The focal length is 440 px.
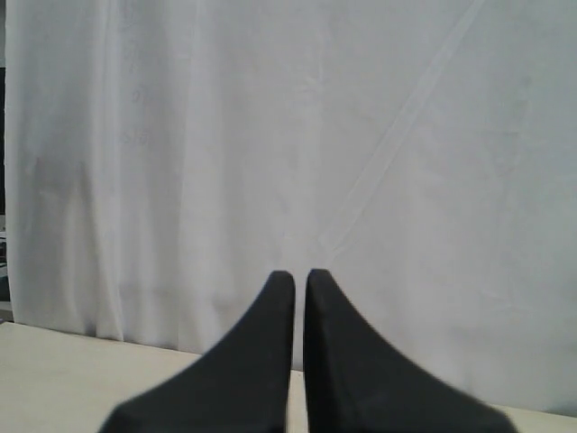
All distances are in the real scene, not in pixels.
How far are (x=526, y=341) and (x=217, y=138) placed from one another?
56.4cm

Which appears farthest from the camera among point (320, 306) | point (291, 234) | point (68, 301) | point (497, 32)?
point (68, 301)

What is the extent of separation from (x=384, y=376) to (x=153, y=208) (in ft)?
2.49

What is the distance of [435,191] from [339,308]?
23.56 inches

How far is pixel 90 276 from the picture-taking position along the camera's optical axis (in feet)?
2.80

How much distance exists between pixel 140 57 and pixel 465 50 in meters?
0.50

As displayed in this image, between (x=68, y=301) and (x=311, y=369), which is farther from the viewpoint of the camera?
(x=68, y=301)

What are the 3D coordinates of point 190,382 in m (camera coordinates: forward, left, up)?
(0.064, 0.014, -0.026)

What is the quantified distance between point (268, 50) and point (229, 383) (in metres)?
0.66

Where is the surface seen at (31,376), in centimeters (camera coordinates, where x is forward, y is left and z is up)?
(76.6, 43.8, -30.5)

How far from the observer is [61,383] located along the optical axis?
2.465 ft

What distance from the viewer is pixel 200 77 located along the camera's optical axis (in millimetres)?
713

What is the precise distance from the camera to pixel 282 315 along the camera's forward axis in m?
0.09

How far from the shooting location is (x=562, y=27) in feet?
1.90

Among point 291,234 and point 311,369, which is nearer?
point 311,369

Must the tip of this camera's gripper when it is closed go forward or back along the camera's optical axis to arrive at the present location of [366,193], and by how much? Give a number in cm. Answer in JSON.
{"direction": "forward", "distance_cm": 56.1}

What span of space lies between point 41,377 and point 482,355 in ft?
2.38

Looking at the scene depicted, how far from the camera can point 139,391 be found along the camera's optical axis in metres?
0.73

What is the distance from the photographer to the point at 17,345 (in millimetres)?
860

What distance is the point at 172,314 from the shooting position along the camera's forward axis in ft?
2.69

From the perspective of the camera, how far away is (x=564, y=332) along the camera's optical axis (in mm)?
648

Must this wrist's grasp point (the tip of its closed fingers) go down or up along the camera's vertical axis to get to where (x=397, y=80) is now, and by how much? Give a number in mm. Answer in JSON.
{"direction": "up", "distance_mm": 202}

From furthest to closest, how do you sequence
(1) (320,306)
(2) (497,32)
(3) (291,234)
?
(3) (291,234)
(2) (497,32)
(1) (320,306)

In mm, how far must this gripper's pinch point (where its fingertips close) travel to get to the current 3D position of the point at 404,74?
581

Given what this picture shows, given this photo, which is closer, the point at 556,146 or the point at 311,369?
the point at 311,369

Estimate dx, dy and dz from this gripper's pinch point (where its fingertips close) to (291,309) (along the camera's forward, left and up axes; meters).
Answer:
(-0.023, 0.001, 0.009)

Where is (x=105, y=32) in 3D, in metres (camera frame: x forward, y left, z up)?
(0.734, 0.297, 0.272)
